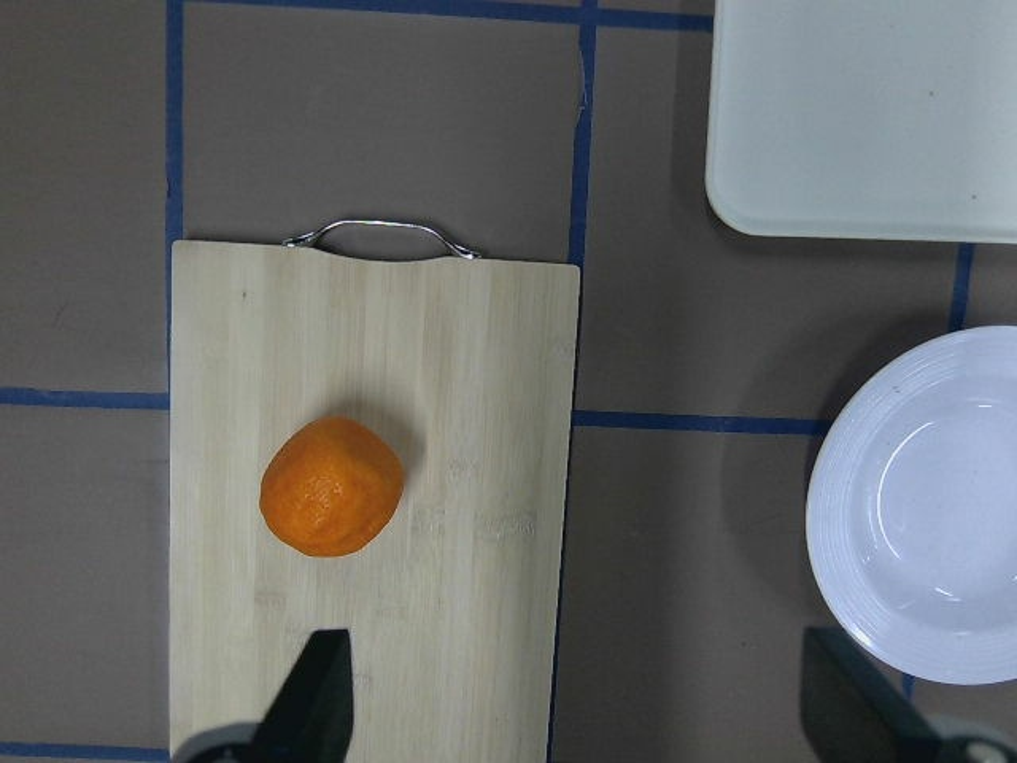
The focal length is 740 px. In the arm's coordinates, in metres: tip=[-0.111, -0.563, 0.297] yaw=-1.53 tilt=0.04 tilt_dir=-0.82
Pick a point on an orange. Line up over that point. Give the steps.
Orange: pixel (331, 485)
Going straight down, the gripper lands at: (520, 436)
Offset right in the picture ~ -0.103 m
Offset up in the picture ~ -0.013 m
Picture right, in the arm's axes = (cos(yaw), sin(yaw)) = (cos(-1.53), sin(-1.53)) = (0.041, -0.999)
Picture up, in the arm's axes = (-sin(yaw), cos(yaw)) = (0.999, 0.041)
Move = offset right * picture right + offset up * picture up = -0.103 * (0.041, -0.999) + (-0.013) * (0.999, 0.041) = (-0.017, 0.102) m
Goal = tip + move = (-0.111, -0.563) + (-0.017, 0.102) = (-0.128, -0.461) m
Distance to move = sqrt((-0.017)**2 + 0.102**2) = 0.103 m
Lined up before the move (within 0.02 m)? 0.103 >= 0.02, so no
